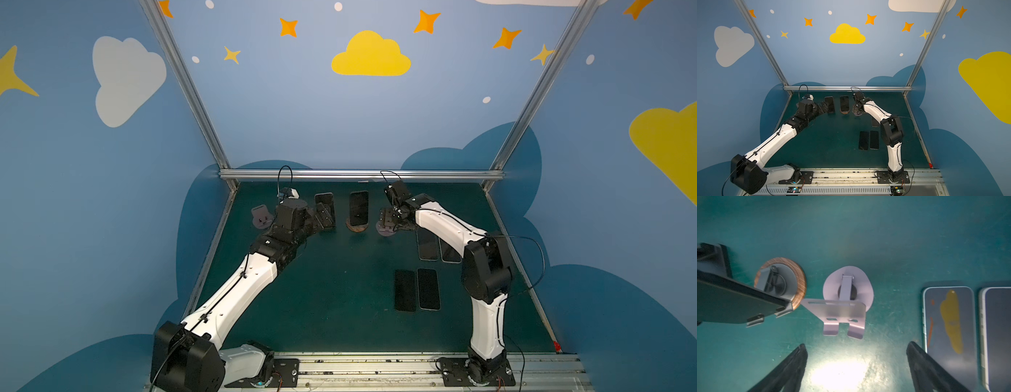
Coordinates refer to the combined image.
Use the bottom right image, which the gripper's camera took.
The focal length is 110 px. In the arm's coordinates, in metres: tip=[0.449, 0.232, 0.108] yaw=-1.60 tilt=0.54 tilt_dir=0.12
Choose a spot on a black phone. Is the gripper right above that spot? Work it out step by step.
Black phone: at (730, 305)
Where the gripper would land: (856, 329)
Error right in the picture ~ -0.123 m
Error up in the picture ~ 0.033 m
Picture right, in the arm's axes = (cos(yaw), sin(yaw)) = (cos(-1.60), sin(-1.60)) = (-0.029, -1.000)
Picture up, in the arm's axes = (-sin(yaw), cos(yaw)) = (1.000, -0.029)
Move = error right * picture right + error up * picture up = -0.123 * (-0.029, -1.000) + 0.033 * (1.000, -0.029) = (0.037, 0.122) m
New position = tip + move = (0.449, 0.232) + (0.037, 0.122) = (0.486, 0.354) m
Length of the move = sqrt(0.037**2 + 0.122**2) = 0.127 m
Lined up (within 0.02 m)? 0.127 >= 0.02, so no
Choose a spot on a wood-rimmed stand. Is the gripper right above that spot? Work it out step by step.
Wood-rimmed stand: at (800, 287)
Where the gripper would land: (856, 329)
Error right in the picture ~ -0.099 m
Error up in the picture ~ 0.054 m
Picture right, in the arm's axes = (cos(yaw), sin(yaw)) = (cos(-1.60), sin(-1.60)) = (-0.029, -1.000)
Picture up, in the arm's axes = (-sin(yaw), cos(yaw)) = (1.000, -0.029)
Move = error right * picture right + error up * picture up = -0.099 * (-0.029, -1.000) + 0.054 * (1.000, -0.029) = (0.057, 0.097) m
New position = tip + move = (0.449, 0.232) + (0.057, 0.097) = (0.506, 0.329) m
Length of the move = sqrt(0.057**2 + 0.097**2) = 0.113 m
Lined up (within 0.02 m)? 0.113 >= 0.02, so no
